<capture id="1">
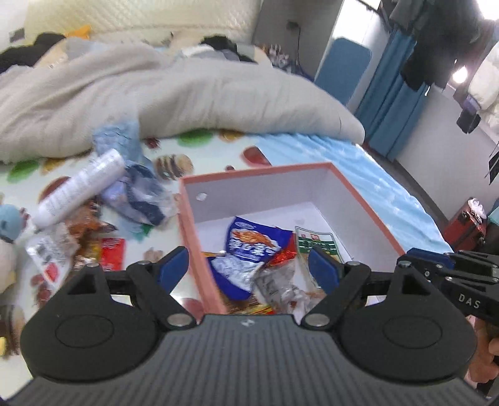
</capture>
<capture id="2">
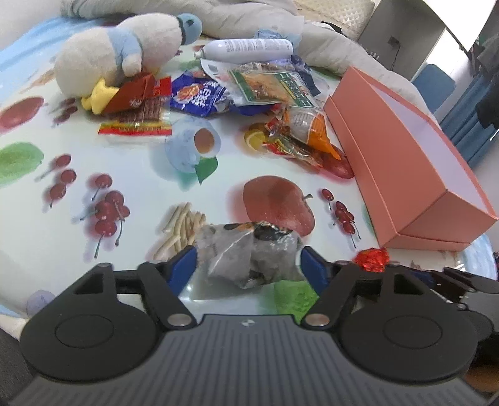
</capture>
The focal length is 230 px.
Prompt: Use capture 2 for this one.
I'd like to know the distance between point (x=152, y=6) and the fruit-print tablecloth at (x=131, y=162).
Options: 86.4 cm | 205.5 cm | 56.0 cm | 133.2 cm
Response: 56.0 cm

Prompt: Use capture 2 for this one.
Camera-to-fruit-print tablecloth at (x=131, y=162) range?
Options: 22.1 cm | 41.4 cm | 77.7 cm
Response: 22.1 cm

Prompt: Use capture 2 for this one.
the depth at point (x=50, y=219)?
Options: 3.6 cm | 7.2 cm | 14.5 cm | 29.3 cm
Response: 14.5 cm

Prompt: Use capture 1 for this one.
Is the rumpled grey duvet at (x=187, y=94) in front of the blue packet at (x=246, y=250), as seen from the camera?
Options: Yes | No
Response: No

